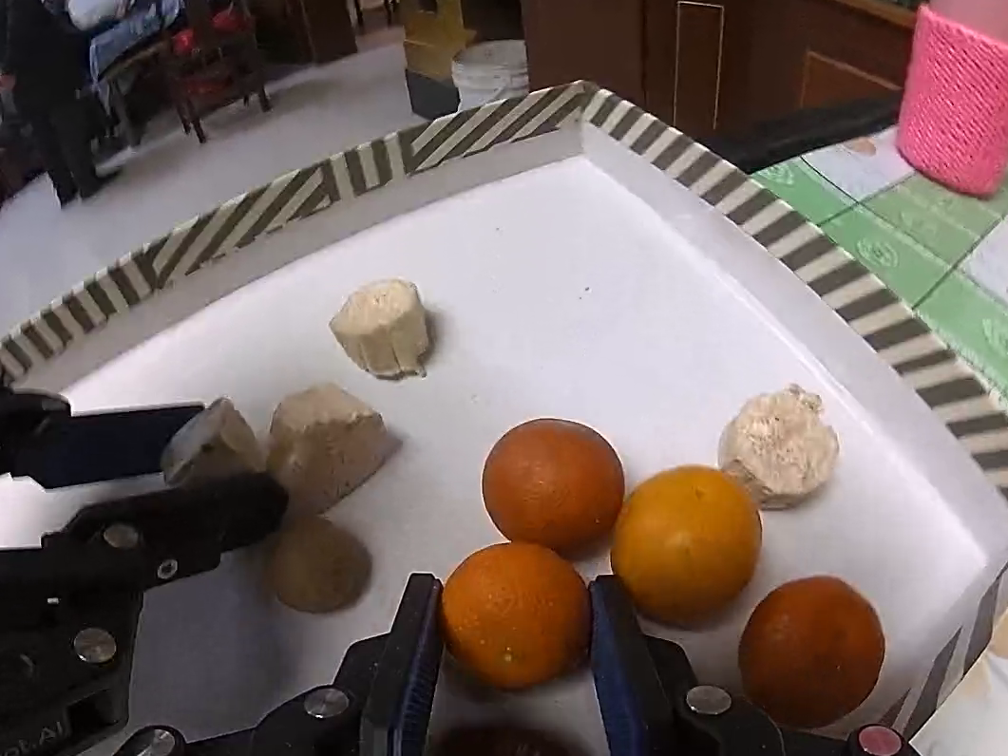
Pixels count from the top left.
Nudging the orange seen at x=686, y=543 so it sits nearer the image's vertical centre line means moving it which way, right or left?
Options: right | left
left
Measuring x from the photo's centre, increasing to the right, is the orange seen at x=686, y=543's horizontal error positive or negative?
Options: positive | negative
positive
